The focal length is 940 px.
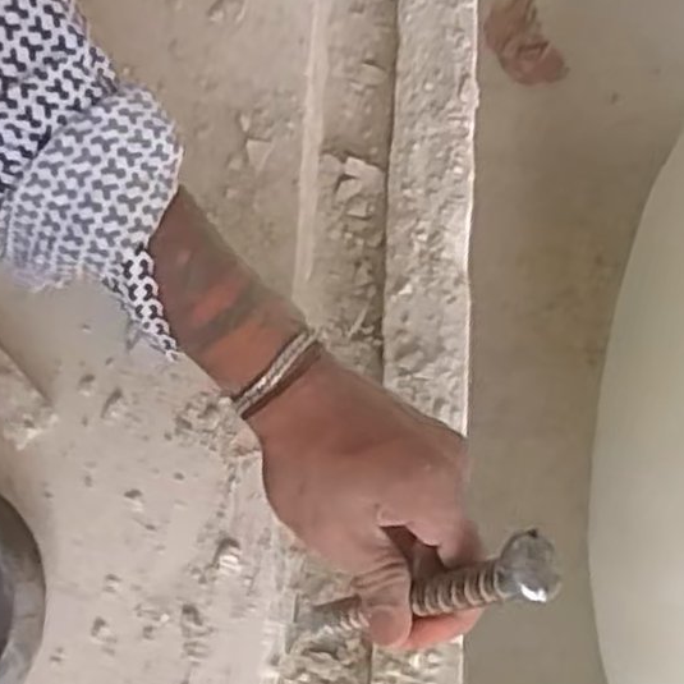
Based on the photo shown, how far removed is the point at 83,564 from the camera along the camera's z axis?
19.24 inches

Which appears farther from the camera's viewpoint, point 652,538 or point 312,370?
point 652,538

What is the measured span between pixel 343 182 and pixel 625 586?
1.40 metres

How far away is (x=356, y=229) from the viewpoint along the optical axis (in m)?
0.60

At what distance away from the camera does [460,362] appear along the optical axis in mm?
549

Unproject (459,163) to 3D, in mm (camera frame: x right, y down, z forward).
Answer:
(72, -110, 577)

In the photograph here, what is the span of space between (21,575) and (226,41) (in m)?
0.33

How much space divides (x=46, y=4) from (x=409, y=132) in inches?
11.21

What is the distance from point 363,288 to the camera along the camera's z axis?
583 mm

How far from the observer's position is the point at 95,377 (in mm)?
514

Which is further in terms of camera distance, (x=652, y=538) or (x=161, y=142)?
(x=652, y=538)

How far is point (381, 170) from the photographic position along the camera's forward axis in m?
0.59

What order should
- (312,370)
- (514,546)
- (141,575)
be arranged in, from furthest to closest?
(141,575) > (312,370) > (514,546)

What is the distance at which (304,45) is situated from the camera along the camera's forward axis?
0.56 m

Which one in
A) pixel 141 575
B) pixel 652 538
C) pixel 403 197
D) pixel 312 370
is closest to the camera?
pixel 312 370

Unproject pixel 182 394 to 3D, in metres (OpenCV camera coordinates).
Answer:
(-0.087, 0.028, 0.509)

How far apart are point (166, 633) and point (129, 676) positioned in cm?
2.8

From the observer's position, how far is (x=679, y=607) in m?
1.63

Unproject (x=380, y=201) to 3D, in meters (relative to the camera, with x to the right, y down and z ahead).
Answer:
(0.024, -0.089, 0.595)

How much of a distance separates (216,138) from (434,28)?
0.17 m

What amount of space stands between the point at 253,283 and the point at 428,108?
0.749ft

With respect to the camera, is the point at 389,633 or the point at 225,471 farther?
the point at 225,471

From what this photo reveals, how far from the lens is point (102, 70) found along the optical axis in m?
0.36
